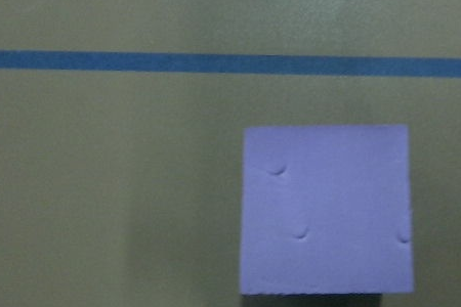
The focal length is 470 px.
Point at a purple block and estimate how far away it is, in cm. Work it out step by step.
Location: (327, 224)
Edges: (243, 210), (410, 208)
Size in pixels = sqrt((410 - 243)**2 + (210 - 208)**2) = 167 px
True size ~ 6.0 cm
Depth = focal length * true size / size in pixels = 470 * 6.0 / 167 = 16.9 cm
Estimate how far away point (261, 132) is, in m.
0.178
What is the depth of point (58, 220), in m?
0.236
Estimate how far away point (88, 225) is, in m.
0.236
